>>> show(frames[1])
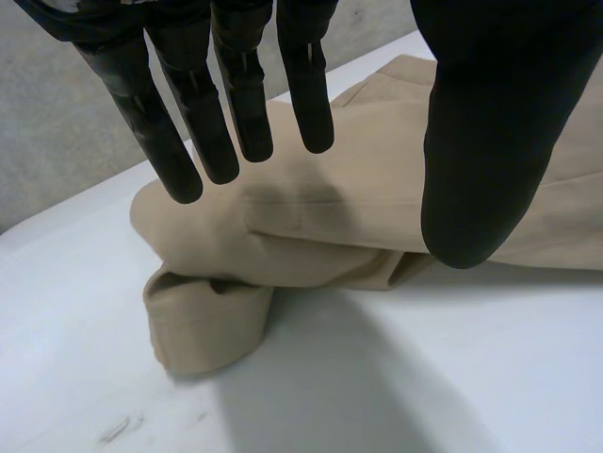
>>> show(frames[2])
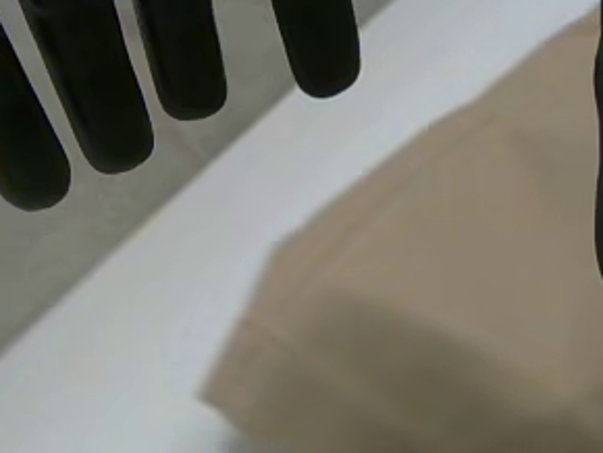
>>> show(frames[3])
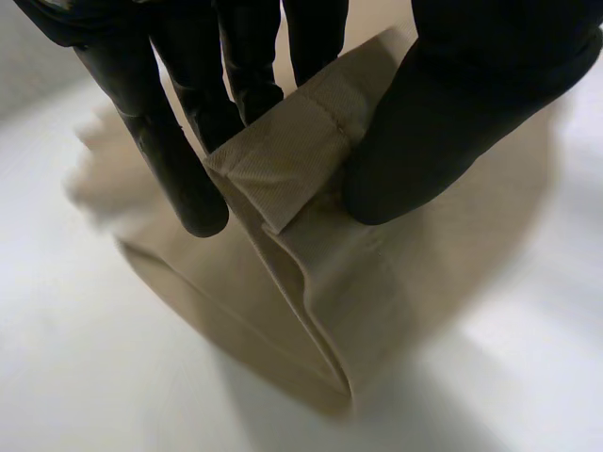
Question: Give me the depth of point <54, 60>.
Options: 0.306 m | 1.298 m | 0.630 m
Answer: 0.630 m

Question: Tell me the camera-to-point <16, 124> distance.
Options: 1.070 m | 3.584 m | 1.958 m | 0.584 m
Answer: 0.584 m

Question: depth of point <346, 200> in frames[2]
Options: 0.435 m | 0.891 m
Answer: 0.435 m

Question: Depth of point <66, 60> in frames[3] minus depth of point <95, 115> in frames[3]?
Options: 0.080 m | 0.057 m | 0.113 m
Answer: 0.113 m

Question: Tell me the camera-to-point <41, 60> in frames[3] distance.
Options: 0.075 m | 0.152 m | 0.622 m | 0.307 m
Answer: 0.622 m

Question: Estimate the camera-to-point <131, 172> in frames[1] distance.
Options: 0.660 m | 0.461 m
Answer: 0.660 m

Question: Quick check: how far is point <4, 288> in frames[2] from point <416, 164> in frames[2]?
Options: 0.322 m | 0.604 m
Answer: 0.322 m

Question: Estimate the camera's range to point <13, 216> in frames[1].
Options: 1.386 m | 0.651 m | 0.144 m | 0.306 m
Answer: 0.651 m

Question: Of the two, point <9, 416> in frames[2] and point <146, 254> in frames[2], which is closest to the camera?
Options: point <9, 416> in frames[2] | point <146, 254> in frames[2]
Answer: point <9, 416> in frames[2]

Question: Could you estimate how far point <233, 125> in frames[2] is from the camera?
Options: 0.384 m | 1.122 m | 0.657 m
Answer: 0.657 m

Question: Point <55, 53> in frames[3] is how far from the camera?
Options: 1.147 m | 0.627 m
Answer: 0.627 m

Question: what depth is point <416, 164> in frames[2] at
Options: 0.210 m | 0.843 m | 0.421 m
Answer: 0.421 m

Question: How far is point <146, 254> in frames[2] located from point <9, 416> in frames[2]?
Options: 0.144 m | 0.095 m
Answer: 0.144 m

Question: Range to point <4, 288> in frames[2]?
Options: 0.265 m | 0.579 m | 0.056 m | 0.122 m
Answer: 0.579 m

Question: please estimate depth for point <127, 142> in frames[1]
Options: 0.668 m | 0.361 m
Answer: 0.668 m

